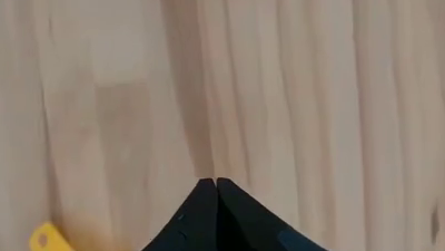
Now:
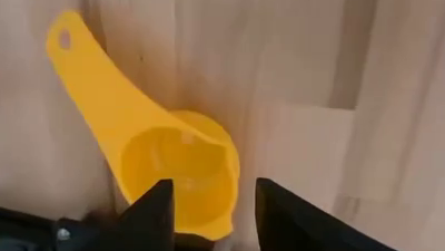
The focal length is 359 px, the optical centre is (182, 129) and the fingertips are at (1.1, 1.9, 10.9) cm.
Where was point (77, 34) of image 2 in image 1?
[51, 235]
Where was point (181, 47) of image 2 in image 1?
[116, 232]
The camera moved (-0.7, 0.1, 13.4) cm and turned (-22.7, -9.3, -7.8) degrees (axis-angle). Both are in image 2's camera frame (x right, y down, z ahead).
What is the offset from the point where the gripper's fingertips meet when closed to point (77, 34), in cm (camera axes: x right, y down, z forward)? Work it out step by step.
Match in image 1: (51, 235)
Lens distortion: small
Without the rotation = (51, 235) rotated by (22.7, 9.3, 7.8) degrees = (114, 75)
Shift in y = 75 − 34 = 41 px
Pixels from centre = 75 − 129 = -54 px
Depth = (focal length × move down − pixels from centre × move ahead) / shift = (359 × 0.1 − (-54) × 13.4) / 41 = (35.9 − (-723.6)) / 41 = 759.5 / 41 = 18.5 cm
Right of the camera = (x − centre x) × depth / focal length = (77 − 182) × 18.5 / 359 = -5.4 cm
Down from the camera = (y − centre y) × depth / focal length = (34 − 129) × 18.5 / 359 = -4.9 cm
Offset = (right, down, depth) − fingertips = (-5.4, -4.9, 18.5) − (1.1, 1.9, 10.9) = (-6.5, -6.8, 7.6) cm
Between the fingers? no
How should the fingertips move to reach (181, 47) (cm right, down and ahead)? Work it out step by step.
Match in image 1: (116, 232)
Lens distortion: small
Without the rotation = (116, 232) rotated by (22.7, 9.3, 7.8) degrees = (173, 81)
Shift in y = 81 − 47 = 34 px
Pixels from centre = 81 − 129 = -48 px
Depth = (focal length × move down − pixels from centre × move ahead) / shift = (359 × 0.1 − (-48) × 13.4) / 34 = (35.9 − (-643.2)) / 34 = 679.1 / 34 = 20.0 cm
Right of the camera = (x − centre x) × depth / focal length = (181 − 182) × 20.0 / 359 = -0.1 cm
Down from the camera = (y − centre y) × depth / focal length = (47 − 129) × 20.0 / 359 = -4.6 cm
Offset = (right, down, depth) − fingertips = (-0.1, -4.6, 20.0) − (1.1, 1.9, 10.9) = (-1.2, -6.5, 9.1) cm
Between the fingers? no
